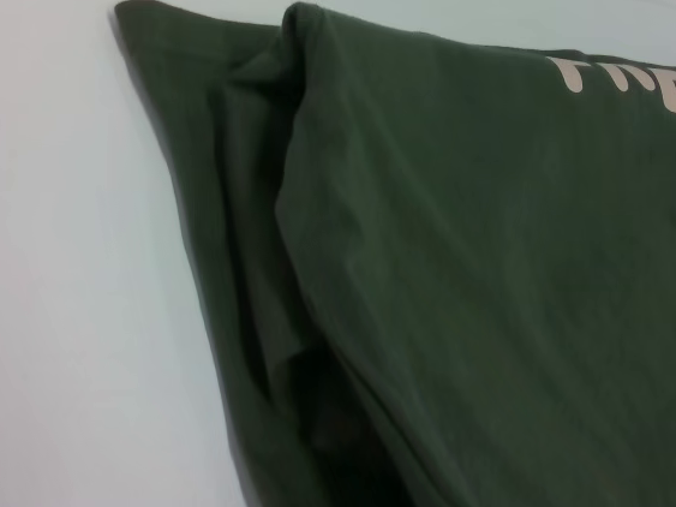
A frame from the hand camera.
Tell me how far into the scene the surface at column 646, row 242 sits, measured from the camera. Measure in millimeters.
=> 314 millimeters
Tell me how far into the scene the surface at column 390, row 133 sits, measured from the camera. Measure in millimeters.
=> 266 millimeters
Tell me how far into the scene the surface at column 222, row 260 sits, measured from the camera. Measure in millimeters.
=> 225 millimeters
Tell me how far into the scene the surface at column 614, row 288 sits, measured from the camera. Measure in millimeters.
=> 288 millimeters
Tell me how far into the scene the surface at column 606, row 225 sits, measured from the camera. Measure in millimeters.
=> 308 millimeters
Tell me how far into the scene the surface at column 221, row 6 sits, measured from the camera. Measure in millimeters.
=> 281 millimeters
